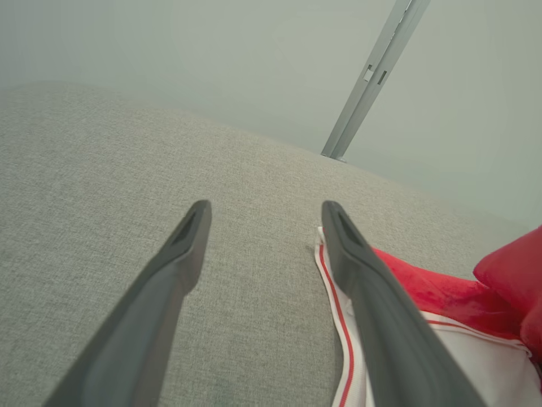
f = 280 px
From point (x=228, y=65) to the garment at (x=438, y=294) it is 25.7 inches.
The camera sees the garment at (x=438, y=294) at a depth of 11.0 inches.
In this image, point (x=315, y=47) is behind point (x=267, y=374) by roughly 18.9 inches.
